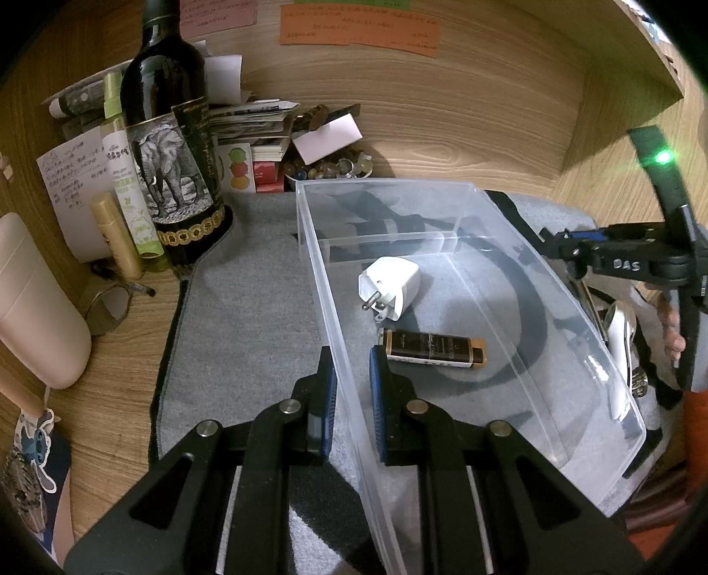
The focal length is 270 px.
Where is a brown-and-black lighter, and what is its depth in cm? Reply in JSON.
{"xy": [434, 350], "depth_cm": 17.5}
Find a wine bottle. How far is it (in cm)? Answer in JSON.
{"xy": [173, 168], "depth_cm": 14.9}
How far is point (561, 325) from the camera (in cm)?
15.0
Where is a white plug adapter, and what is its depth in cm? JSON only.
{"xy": [390, 288], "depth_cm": 18.3}
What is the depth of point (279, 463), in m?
0.055
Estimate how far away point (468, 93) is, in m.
0.299
